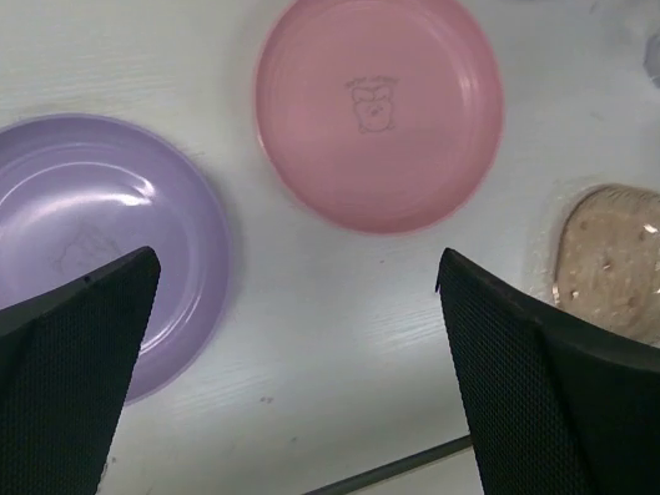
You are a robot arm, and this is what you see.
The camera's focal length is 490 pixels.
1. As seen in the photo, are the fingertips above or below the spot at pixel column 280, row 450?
In the photo, the fingertips are above the spot at pixel column 280, row 450.
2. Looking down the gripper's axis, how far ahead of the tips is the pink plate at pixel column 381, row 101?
22.5 centimeters more.
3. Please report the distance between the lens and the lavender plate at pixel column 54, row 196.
About 33.4 centimeters from the camera.
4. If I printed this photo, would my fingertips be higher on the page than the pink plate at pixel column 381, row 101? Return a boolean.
False.
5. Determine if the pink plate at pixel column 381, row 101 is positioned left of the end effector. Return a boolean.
False
